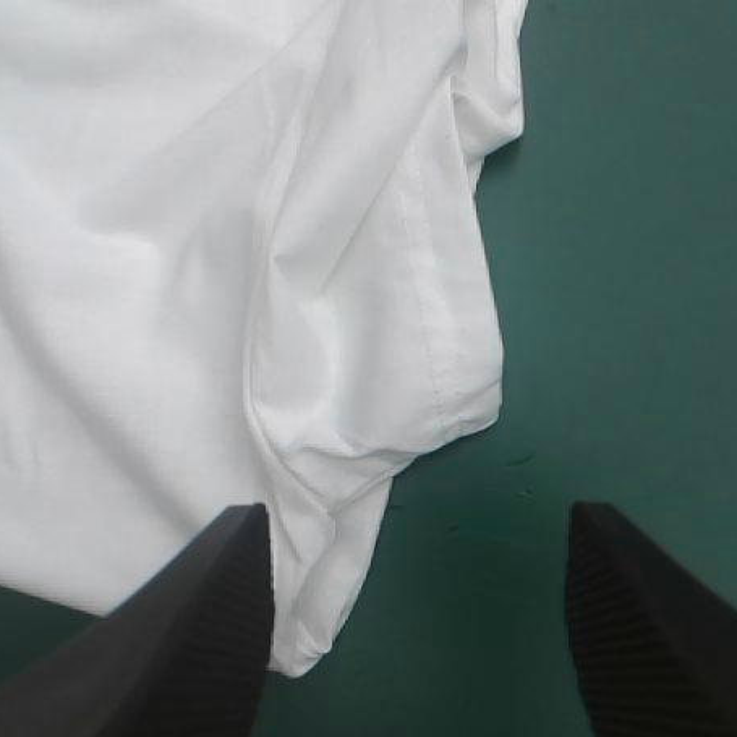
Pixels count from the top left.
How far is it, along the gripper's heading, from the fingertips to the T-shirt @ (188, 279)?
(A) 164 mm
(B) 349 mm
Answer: A
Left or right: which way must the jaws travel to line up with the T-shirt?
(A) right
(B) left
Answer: B
